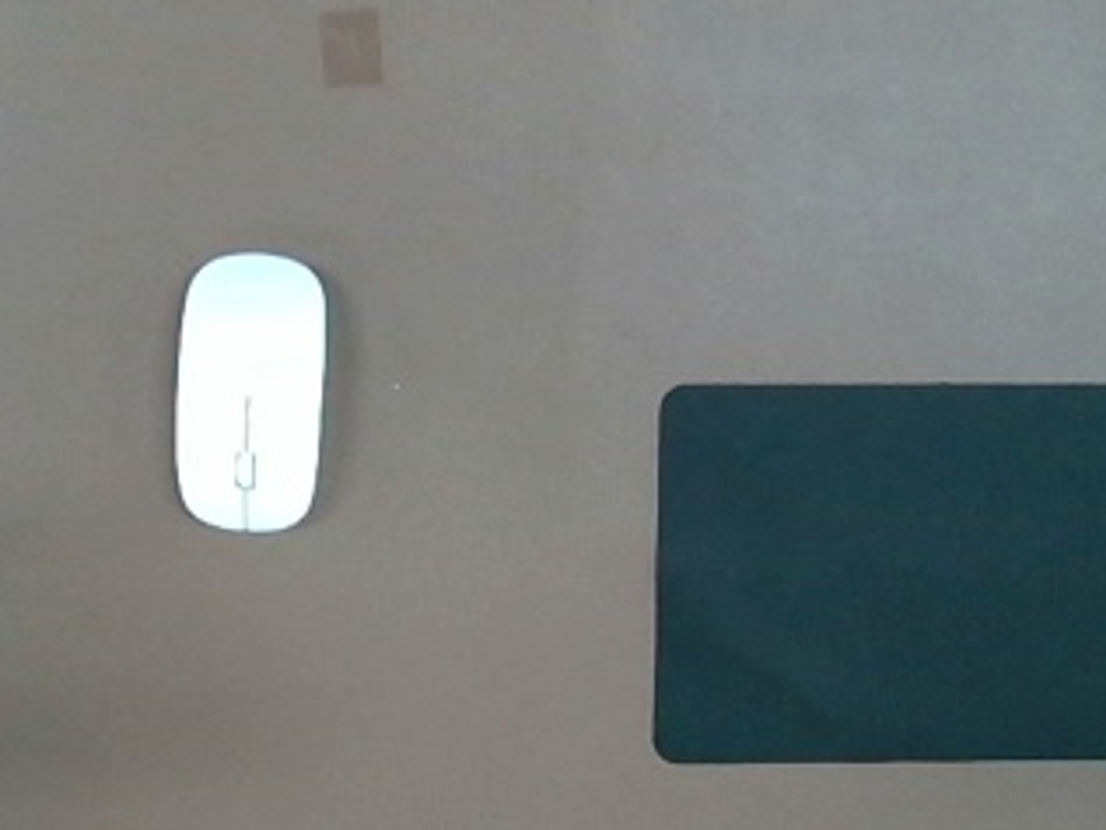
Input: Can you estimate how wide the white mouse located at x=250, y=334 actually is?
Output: Around 5.6 centimeters across.
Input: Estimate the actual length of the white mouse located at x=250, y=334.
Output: I make the white mouse located at x=250, y=334 about 11.2 centimeters.
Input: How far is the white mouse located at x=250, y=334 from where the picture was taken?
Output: I'd estimate 54.2 centimeters.
